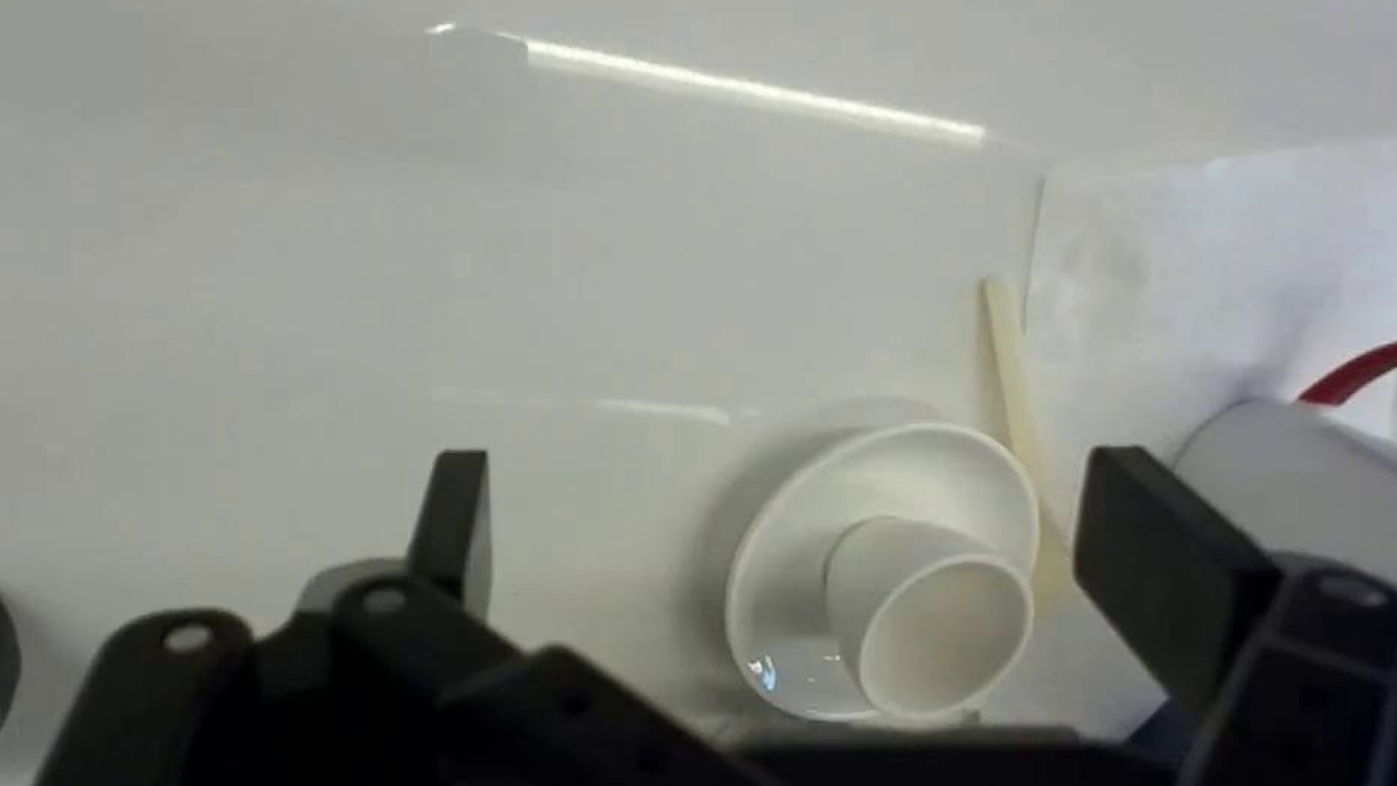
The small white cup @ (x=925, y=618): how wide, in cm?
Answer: 7 cm
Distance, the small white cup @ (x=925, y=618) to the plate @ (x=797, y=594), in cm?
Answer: 5 cm
